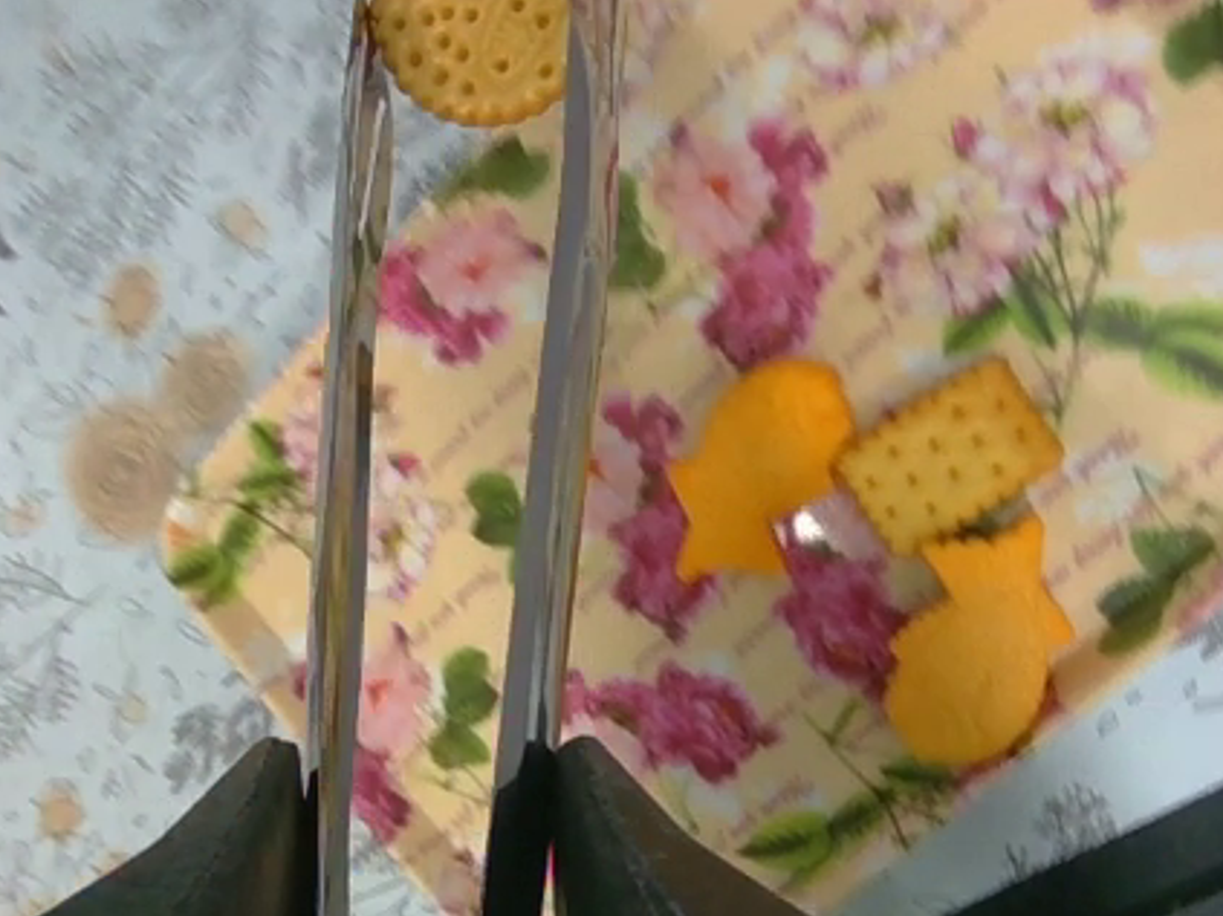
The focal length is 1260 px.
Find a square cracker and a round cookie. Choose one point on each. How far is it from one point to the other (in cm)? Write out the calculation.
Square cracker: pixel (961, 449), depth ≈ 30.5 cm
Round cookie: pixel (469, 7), depth ≈ 20.0 cm
Difference across the image ≈ 13.6 cm
Depth difference = 30.5 - 20.0 = 10.5 cm
Straight-line distance = √(difference across the image² + depth difference²) = √(13.6² + 10.5²) = 17.2 cm
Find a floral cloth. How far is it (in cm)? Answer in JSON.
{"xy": [1192, 223], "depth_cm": 29.3}
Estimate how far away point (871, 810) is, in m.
0.33
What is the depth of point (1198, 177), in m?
0.29
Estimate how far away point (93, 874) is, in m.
0.42
